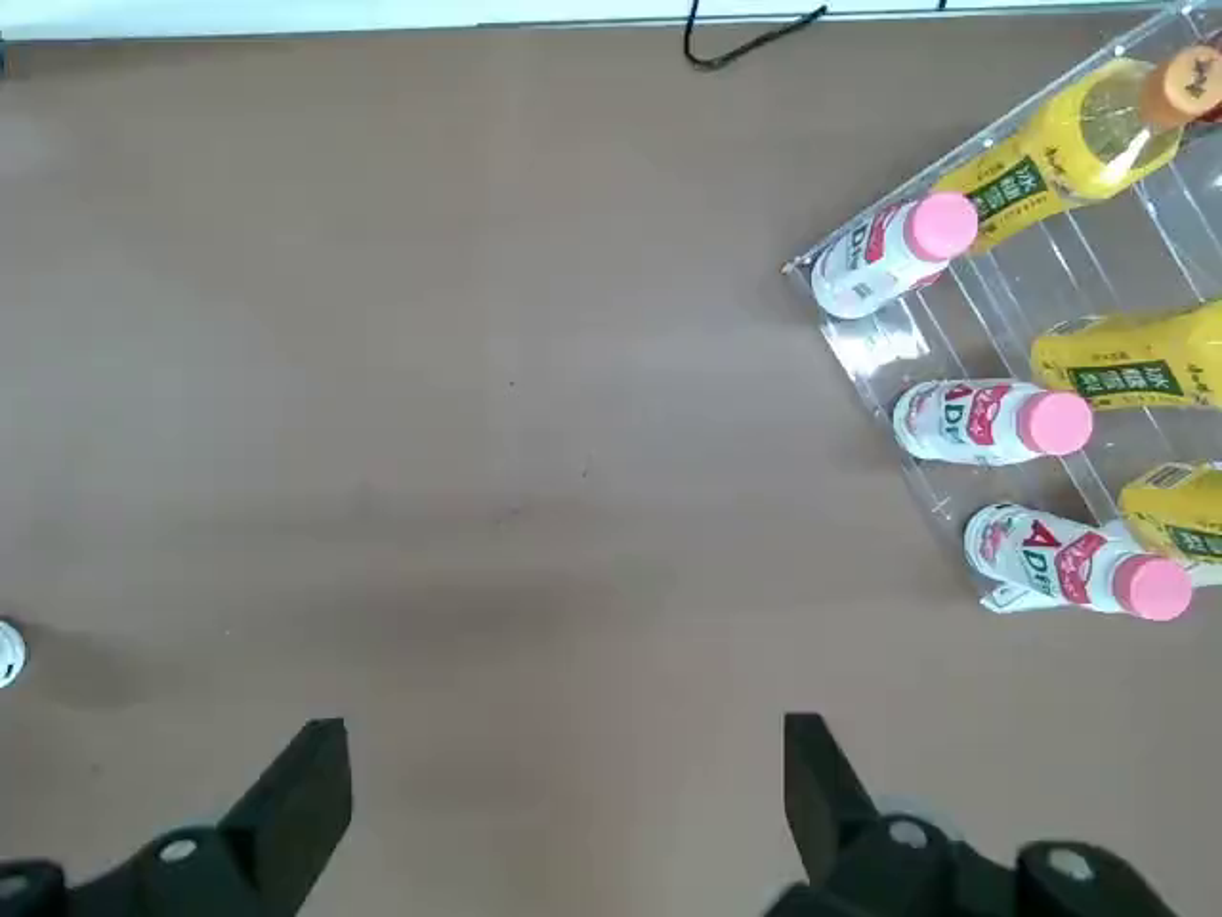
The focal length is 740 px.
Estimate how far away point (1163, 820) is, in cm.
66.5
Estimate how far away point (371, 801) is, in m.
0.667
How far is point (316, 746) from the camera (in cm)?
12.7
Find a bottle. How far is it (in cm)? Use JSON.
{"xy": [1062, 558], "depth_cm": 50.4}
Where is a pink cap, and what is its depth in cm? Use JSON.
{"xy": [940, 228], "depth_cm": 43.7}
